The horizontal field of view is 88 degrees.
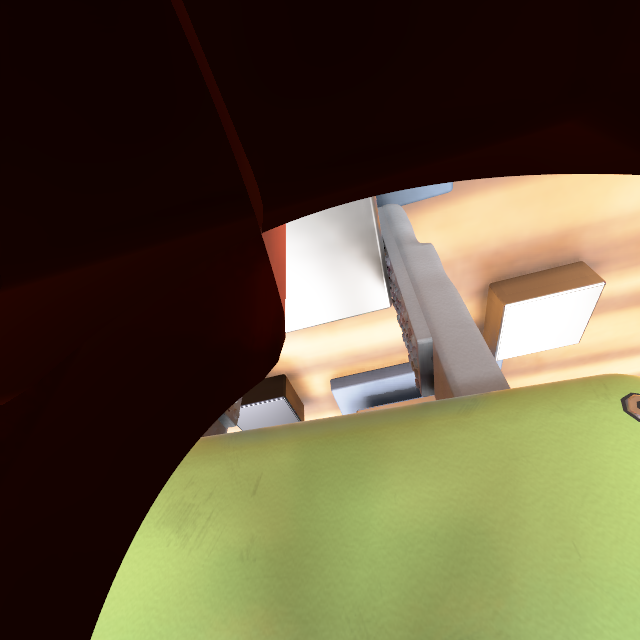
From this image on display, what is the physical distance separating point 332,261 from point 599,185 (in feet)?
0.52

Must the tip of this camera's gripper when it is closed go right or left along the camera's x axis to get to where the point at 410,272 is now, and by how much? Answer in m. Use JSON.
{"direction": "right", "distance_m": 0.027}

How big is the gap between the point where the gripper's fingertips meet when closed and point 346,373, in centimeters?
14.3

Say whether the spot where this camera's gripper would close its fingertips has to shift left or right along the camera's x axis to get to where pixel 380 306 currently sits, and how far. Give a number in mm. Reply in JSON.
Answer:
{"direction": "right", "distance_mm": 24}

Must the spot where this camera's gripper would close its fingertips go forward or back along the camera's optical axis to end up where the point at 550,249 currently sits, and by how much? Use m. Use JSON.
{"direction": "forward", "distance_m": 0.048}

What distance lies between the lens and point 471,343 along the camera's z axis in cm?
6.7

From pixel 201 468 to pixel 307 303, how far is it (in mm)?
70

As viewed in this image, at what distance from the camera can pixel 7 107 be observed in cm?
1.7

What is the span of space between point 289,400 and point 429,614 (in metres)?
0.22

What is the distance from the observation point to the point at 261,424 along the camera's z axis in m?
0.26

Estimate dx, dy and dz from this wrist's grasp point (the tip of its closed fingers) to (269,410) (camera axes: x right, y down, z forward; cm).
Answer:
(-3.5, 10.4, 10.7)

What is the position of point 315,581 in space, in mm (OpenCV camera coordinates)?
(0, 28, 35)

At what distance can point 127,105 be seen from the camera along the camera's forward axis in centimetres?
1.8

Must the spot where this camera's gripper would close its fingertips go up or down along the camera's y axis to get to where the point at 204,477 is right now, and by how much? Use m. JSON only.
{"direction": "down", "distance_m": 0.058}

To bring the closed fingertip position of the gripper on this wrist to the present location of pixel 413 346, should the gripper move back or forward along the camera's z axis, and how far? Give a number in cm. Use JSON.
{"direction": "back", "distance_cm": 6.1}

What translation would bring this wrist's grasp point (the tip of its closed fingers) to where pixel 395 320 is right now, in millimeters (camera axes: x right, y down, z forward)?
(54, 36, 80)

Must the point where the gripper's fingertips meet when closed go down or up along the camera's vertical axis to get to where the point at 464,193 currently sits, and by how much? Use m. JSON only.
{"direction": "up", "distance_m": 0.027}

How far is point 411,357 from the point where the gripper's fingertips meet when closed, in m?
0.08

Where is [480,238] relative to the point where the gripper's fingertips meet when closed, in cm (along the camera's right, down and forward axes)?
(9.1, -0.9, 3.9)

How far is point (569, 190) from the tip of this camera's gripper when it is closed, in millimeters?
133
